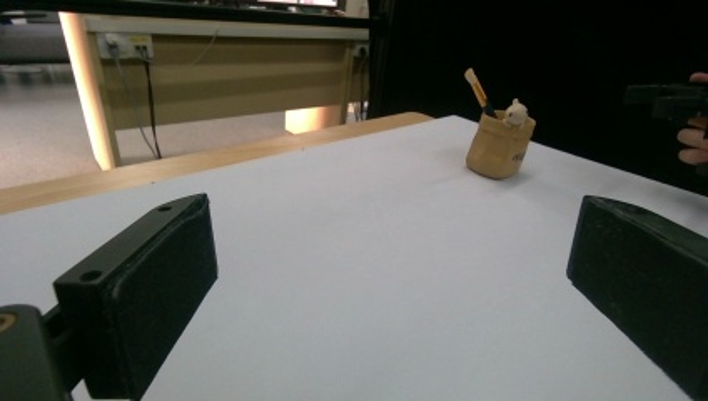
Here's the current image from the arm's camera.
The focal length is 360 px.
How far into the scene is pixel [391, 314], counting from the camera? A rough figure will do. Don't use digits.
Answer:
twenty-six centimetres
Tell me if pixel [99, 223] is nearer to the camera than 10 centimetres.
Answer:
nope
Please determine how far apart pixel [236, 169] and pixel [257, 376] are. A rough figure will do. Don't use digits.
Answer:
twenty-eight centimetres
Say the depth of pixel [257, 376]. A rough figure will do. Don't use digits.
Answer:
twenty-one centimetres
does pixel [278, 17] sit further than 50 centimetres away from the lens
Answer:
yep
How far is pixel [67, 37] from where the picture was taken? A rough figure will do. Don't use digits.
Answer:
one hundred thirty-nine centimetres
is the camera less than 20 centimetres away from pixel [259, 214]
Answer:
nope
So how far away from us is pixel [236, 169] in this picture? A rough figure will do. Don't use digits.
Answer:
forty-four centimetres
